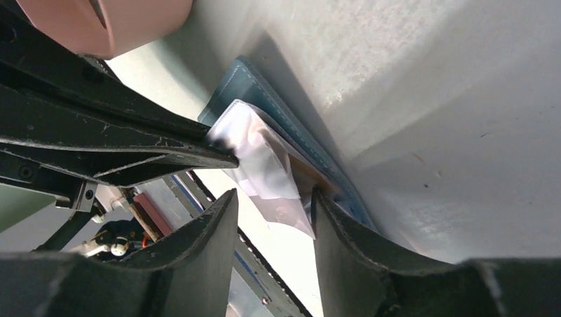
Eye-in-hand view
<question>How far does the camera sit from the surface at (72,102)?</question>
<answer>It's about 13.3 cm away.</answer>
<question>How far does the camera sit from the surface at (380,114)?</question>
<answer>It's about 9.9 cm away.</answer>
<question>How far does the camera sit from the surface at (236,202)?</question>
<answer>It's about 14.3 cm away.</answer>
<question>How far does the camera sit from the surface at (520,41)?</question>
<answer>It's about 6.3 cm away.</answer>
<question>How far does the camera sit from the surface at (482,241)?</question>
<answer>It's about 9.9 cm away.</answer>
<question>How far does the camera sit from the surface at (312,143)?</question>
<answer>It's about 12.9 cm away.</answer>
